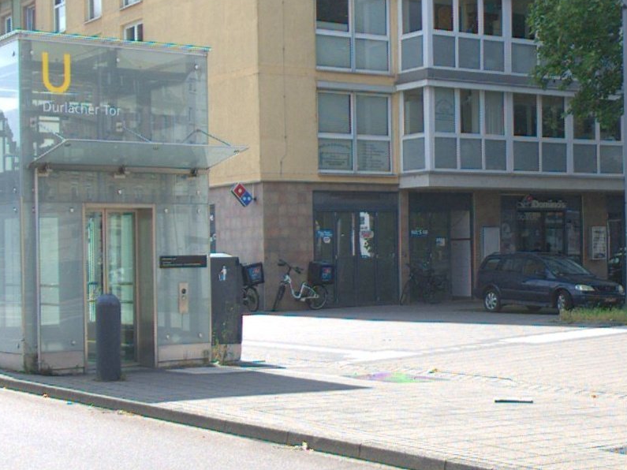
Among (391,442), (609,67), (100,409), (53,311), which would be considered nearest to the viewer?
(391,442)

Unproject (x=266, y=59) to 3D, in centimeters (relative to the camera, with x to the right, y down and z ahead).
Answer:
(-123, -441, 3371)

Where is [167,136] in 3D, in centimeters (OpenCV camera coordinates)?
(-202, -130, 1775)

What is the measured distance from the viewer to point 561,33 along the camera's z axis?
28.8m

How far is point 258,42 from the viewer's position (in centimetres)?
3357

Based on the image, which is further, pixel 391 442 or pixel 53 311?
pixel 53 311

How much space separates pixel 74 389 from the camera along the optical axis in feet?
49.1

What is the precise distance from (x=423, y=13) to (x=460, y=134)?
11.1 ft

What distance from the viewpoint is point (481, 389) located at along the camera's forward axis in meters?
14.9

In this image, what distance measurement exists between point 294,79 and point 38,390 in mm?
20019

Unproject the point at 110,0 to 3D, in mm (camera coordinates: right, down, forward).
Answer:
(-6529, -7191, 41257)

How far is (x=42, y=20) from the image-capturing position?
46.2 metres

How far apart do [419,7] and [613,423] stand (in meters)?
24.7

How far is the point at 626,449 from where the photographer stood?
9.97m

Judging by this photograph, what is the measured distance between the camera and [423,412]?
1248 cm

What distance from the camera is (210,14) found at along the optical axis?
35.7 metres

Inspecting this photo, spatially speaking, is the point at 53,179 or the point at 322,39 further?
the point at 322,39

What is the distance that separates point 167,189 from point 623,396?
23.0ft

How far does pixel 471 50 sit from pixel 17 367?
71.8 ft

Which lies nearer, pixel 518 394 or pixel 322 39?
pixel 518 394

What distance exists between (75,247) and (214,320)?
8.13ft

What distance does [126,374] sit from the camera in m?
15.6

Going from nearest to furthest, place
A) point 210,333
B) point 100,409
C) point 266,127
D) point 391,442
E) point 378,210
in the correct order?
point 391,442, point 100,409, point 210,333, point 266,127, point 378,210
